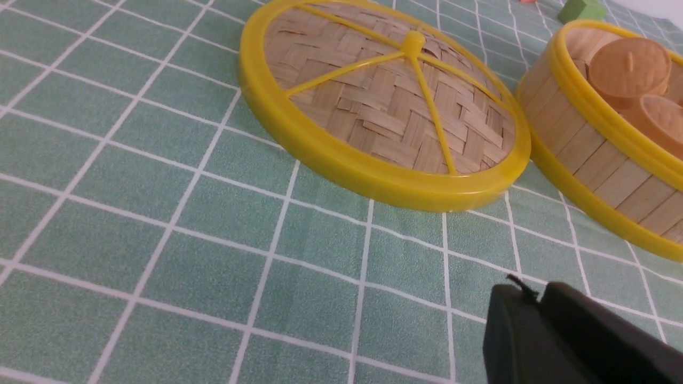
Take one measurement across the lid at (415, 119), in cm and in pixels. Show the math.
Real size ~ 21.0 cm
Opposite edges: (241, 40), (524, 169)
Size in pixels = sqrt((524 - 241)**2 + (169 - 40)**2) = 311 px
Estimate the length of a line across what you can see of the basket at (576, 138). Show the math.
Real size ~ 17.7 cm
Opposite edges: (560, 30), (638, 246)
Size in pixels = sqrt((638 - 560)**2 + (246 - 30)**2) = 230 px
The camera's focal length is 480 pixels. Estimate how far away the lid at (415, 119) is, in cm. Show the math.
Depth = focal length * real size / size in pixels = 480 * 21.0 / 311 = 32.4 cm
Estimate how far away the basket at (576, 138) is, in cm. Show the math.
Depth = focal length * real size / size in pixels = 480 * 17.7 / 230 = 36.9 cm
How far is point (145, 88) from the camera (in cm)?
28.0
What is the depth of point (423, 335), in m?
0.234
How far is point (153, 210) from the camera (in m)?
0.228
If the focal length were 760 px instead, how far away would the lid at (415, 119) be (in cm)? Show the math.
Depth = focal length * real size / size in pixels = 760 * 21.0 / 311 = 51.3 cm
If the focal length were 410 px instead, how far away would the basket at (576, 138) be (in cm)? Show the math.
Depth = focal length * real size / size in pixels = 410 * 17.7 / 230 = 31.6 cm
